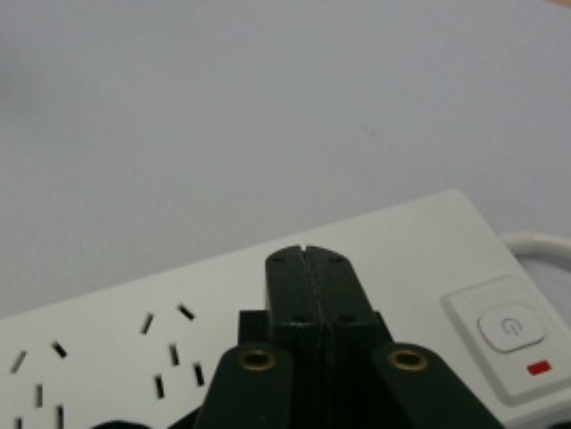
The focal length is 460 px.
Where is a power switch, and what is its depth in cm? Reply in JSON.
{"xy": [506, 328], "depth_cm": 14.0}
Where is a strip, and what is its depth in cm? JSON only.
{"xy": [77, 362], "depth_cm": 14.9}
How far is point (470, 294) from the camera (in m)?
0.15
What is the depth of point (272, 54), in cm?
28.9
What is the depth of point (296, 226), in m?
0.20
